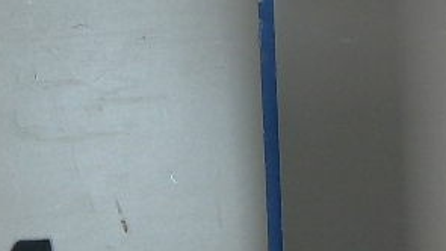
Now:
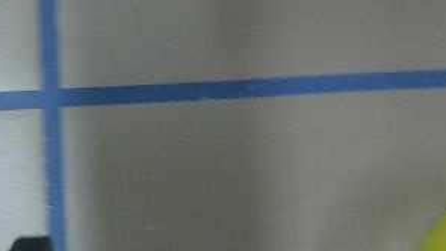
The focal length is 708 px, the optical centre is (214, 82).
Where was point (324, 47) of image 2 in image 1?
out of view
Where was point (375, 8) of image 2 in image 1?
out of view
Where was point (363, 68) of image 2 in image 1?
out of view
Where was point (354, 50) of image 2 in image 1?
out of view
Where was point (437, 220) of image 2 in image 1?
out of view
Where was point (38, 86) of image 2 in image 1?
out of view
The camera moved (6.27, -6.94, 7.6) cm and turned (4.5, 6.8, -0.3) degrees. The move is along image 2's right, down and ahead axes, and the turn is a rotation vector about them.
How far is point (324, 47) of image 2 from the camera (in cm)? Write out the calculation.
Match in image 1: out of view, so can't triangulate
Depth by eye ≈ 37.3 cm
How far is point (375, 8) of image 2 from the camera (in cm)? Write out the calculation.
Match in image 1: out of view, so can't triangulate
Depth by eye ≈ 37.2 cm
